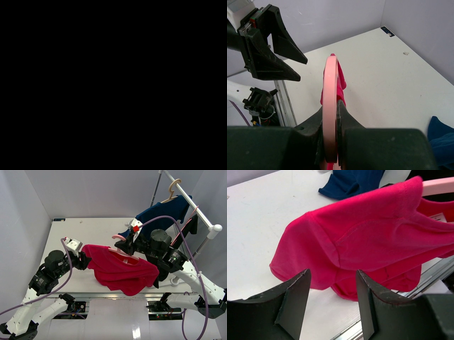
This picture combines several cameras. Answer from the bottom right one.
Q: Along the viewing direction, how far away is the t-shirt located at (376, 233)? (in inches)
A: Looks like 7.1 inches.
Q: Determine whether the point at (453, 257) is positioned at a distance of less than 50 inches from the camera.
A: Yes.
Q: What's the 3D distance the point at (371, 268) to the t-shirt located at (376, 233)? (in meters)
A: Estimated: 0.084 meters.
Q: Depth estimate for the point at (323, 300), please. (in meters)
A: Depth: 0.437 meters.
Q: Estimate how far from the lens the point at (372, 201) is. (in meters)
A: About 0.143 meters.
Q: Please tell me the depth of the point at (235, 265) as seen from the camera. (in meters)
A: Looks like 0.458 meters.
